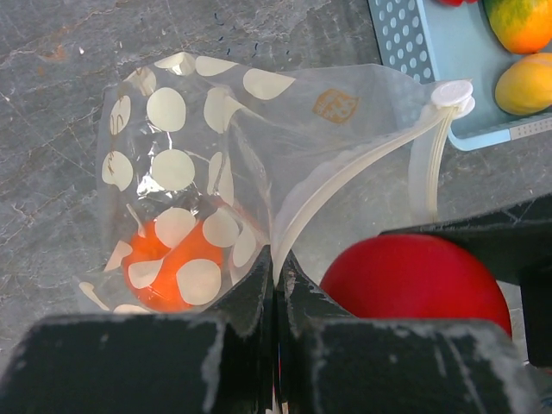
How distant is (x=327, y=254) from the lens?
348 mm

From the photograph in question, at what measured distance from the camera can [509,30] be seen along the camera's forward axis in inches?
13.93

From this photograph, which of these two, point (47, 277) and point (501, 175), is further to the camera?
point (501, 175)

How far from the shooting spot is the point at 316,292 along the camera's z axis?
92 millimetres

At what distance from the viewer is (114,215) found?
29.4 centimetres

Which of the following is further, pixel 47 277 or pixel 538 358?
pixel 47 277

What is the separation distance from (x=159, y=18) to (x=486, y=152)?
37.7 cm

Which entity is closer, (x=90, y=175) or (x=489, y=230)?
(x=489, y=230)

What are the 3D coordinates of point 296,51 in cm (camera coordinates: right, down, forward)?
(1.5, -15.5, 33.5)

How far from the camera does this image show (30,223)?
28.6 centimetres

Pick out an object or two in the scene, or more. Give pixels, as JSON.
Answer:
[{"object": "zipper slider", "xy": [453, 94]}, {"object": "orange toy food", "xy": [165, 261]}, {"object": "white zipper strip", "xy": [345, 177]}]

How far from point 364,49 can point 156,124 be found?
226mm

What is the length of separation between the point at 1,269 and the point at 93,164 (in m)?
0.116

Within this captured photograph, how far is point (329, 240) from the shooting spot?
0.349m

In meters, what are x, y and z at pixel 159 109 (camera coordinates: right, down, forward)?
(-0.103, -0.082, 0.286)

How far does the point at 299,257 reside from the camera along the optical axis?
13.46 inches

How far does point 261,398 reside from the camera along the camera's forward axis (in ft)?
0.216

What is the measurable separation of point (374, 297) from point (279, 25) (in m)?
0.300
